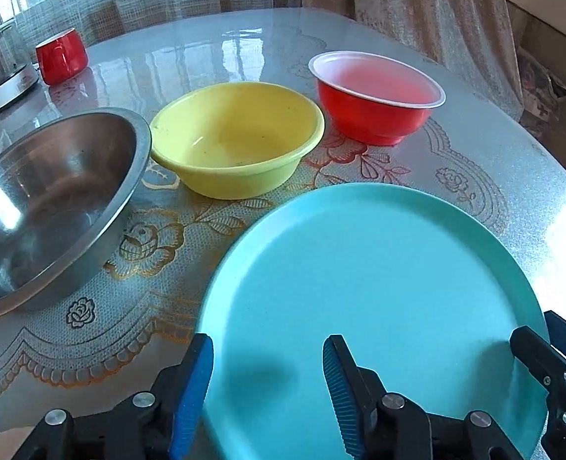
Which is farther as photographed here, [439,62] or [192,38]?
[439,62]

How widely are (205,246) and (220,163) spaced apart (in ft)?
0.24

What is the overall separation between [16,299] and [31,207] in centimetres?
13.0

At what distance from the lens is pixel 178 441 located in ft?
0.20

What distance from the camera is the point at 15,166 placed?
0.17m

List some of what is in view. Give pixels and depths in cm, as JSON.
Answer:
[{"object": "steel bowl", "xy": [40, 212], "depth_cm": 18.4}, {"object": "large turquoise plate", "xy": [373, 337], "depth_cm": 14.2}, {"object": "yellow bowl", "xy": [237, 143], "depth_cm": 23.2}, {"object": "red mug", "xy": [61, 56], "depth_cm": 34.4}]

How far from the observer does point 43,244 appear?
17.2 centimetres

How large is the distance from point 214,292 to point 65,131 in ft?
0.58

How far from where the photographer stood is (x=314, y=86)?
31.6 cm

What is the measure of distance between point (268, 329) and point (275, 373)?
0.073 feet

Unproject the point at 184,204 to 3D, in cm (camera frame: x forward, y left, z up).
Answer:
(19.7, 6.6, 1.8)

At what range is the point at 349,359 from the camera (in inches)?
3.76

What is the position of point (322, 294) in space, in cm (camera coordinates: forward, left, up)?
(15.5, -2.1, -3.3)

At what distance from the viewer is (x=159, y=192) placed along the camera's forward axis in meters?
0.20

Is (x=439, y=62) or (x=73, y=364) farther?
(x=439, y=62)

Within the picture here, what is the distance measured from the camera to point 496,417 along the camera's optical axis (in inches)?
4.37

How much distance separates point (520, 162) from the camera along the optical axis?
26.3 cm

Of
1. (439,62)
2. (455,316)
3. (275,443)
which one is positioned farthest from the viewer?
(439,62)
